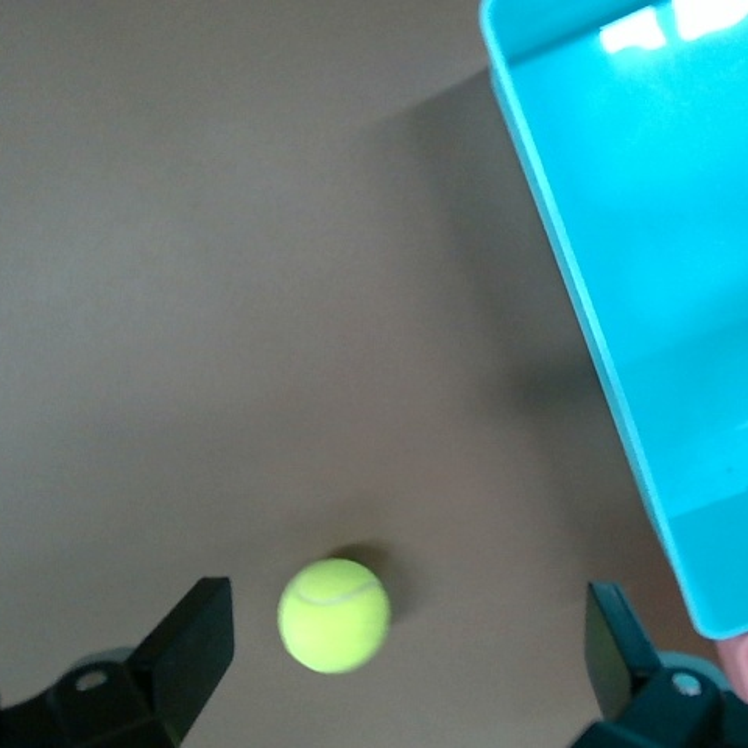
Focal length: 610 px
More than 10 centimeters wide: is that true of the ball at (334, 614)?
nope
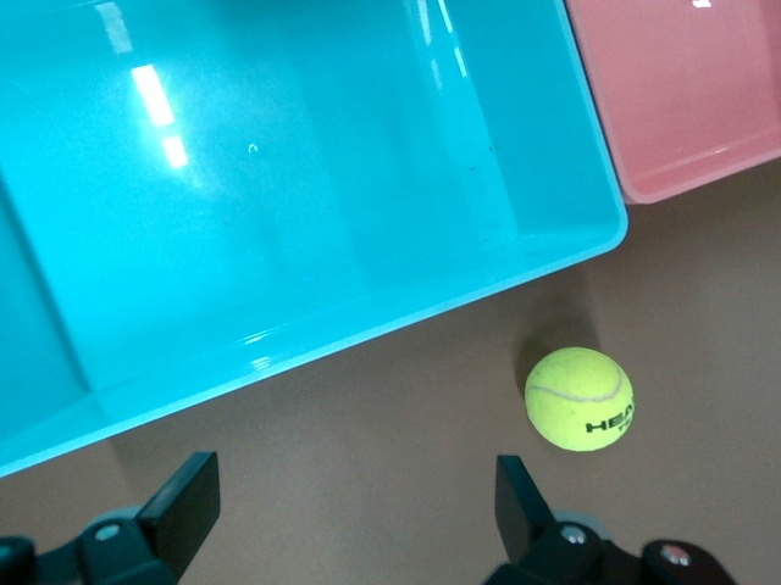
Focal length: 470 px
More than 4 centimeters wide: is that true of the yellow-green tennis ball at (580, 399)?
yep
